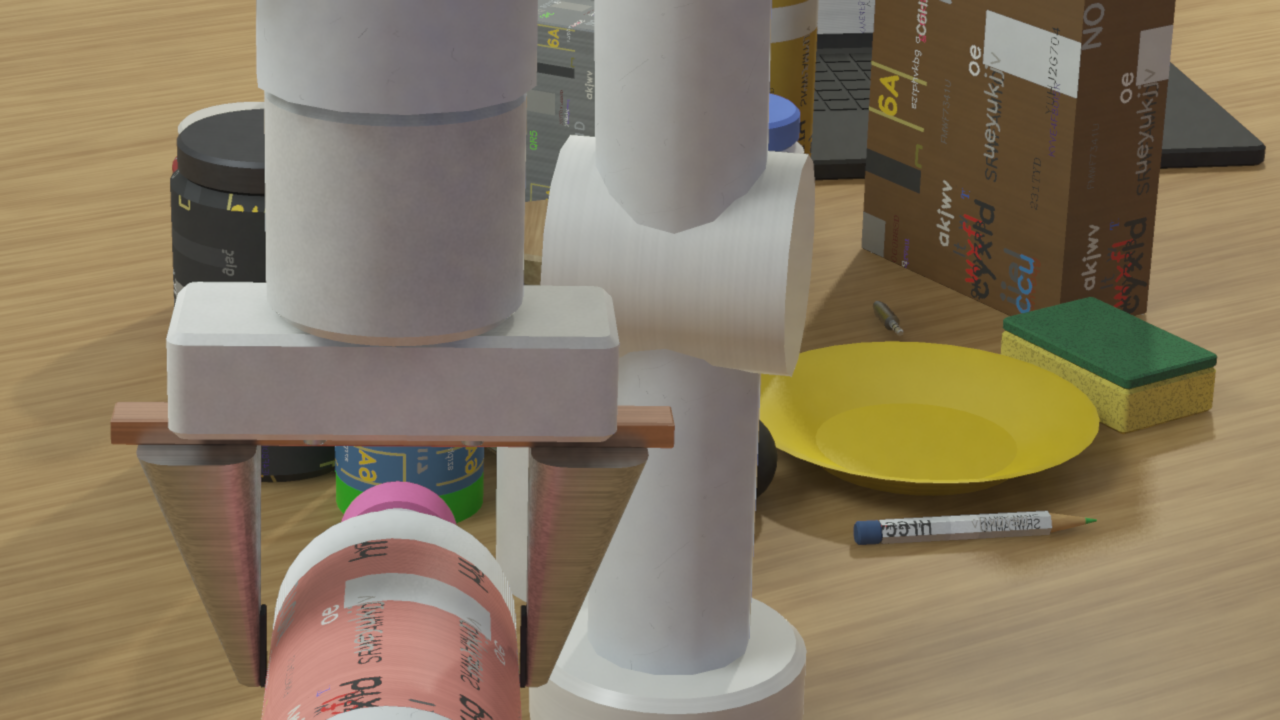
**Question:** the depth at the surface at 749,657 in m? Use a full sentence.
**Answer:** In camera coordinates, the surface at 749,657 has a depth of 1.13 meters.

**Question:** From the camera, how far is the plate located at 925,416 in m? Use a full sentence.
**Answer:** From where the picture was taken, the plate located at 925,416 is about 1.42 meters away.

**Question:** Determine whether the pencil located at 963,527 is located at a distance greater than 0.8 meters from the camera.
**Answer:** Yes.

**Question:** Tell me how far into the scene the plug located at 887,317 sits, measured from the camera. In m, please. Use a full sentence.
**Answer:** The camera is separated from the plug located at 887,317 by 1.53 meters.

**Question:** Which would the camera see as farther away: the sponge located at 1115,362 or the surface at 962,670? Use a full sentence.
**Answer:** Comparing how far the sponge located at 1115,362 and the surface at 962,670 are from the camera, the farther is the sponge located at 1115,362.

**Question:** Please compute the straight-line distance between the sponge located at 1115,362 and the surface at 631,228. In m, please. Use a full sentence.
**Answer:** The real-world distance between the sponge located at 1115,362 and the surface at 631,228 is approximately 0.43 meters.

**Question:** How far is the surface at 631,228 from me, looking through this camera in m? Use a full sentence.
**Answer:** The distance between the lens and the surface at 631,228 is 1.05 meters.

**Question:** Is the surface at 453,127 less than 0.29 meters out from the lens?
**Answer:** No.

